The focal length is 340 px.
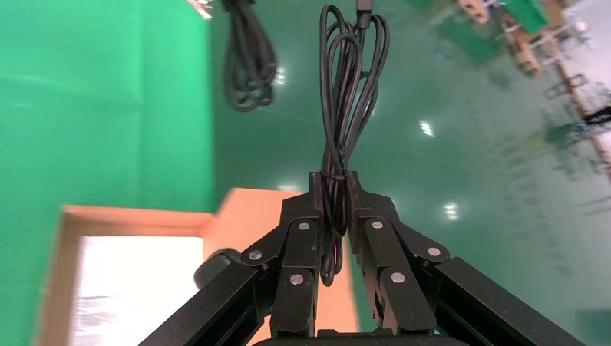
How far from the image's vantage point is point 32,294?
37.5cm

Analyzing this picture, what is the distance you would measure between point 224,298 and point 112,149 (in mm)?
473

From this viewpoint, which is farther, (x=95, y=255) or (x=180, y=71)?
(x=180, y=71)

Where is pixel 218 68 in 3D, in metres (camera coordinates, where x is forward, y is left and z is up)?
(0.644, 0.165, 0.198)

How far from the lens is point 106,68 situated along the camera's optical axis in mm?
514

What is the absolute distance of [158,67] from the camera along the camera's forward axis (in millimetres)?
568

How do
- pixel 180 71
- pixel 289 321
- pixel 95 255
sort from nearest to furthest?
pixel 289 321
pixel 95 255
pixel 180 71

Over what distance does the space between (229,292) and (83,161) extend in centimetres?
46.3

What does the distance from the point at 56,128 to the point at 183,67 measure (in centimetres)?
22.7

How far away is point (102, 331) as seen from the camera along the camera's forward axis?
1.288 feet

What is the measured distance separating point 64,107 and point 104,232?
0.599ft

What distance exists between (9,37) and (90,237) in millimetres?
290

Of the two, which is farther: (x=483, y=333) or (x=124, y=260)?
(x=124, y=260)

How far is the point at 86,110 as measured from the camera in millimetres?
476

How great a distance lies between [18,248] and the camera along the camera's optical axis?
0.383 meters

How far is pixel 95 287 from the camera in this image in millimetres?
404

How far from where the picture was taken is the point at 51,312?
374 mm

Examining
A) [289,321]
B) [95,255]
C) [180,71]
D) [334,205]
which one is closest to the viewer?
[289,321]

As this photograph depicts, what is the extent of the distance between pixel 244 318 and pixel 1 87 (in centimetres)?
51.9

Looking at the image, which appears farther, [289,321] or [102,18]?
[102,18]

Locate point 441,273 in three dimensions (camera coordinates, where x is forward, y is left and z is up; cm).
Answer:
(9.1, -3.8, -2.8)

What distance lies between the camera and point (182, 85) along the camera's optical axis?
1.907 ft

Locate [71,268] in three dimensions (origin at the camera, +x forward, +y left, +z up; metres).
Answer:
(0.395, 0.276, -0.113)
